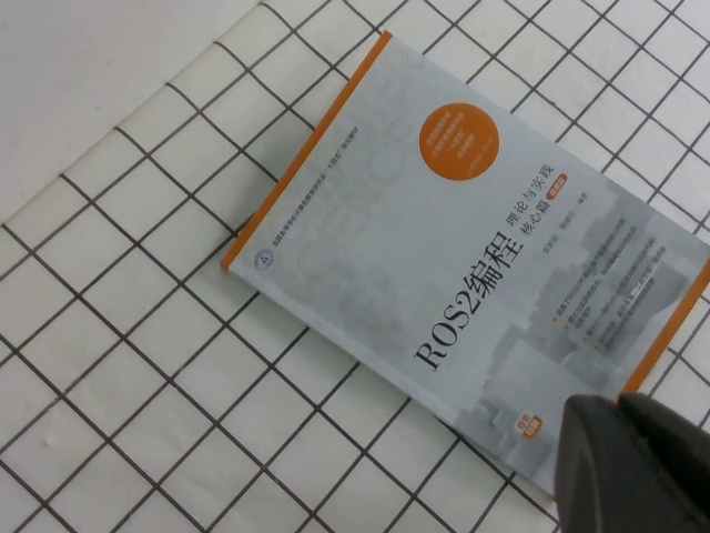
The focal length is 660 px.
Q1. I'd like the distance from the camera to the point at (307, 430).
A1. 41.6 cm

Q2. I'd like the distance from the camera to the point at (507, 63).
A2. 52.1 cm

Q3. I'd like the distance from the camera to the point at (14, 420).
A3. 39.5 cm

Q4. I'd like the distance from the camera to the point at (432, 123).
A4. 47.4 cm

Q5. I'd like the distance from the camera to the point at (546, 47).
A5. 53.1 cm

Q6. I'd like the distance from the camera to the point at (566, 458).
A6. 10.6 cm

